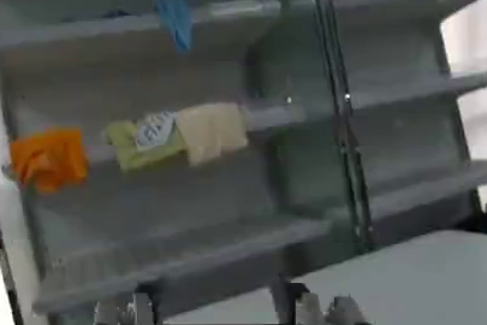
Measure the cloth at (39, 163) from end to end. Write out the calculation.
Physical span ~ 18.3 cm
Opposite edges: (13, 170), (84, 153)
Apparent span = sqrt((84 - 13)**2 + (170 - 153)**2) = 73 px
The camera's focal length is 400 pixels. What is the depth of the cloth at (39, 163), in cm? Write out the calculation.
Distance from the camera = focal length * physical span / apparent span = 400 * 18.3 / 73 = 100.3 cm
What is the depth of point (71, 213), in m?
1.402
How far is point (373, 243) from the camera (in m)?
1.170
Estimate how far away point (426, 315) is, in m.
0.437
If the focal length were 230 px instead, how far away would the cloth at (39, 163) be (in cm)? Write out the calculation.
Distance from the camera = focal length * physical span / apparent span = 230 * 18.3 / 73 = 57.7 cm
